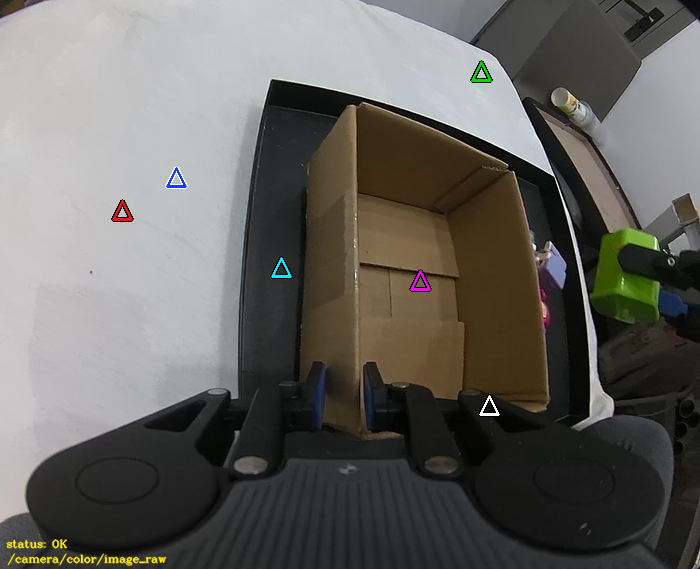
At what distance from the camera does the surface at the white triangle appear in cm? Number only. 8.5
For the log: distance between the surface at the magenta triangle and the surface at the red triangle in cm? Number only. 24.0
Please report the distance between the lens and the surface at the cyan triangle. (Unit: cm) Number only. 23.0
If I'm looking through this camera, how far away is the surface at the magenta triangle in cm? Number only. 25.8
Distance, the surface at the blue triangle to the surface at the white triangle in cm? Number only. 25.3
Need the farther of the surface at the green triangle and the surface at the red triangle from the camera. surface at the green triangle
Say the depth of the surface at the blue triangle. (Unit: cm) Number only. 21.9
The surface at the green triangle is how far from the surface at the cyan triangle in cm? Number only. 53.3
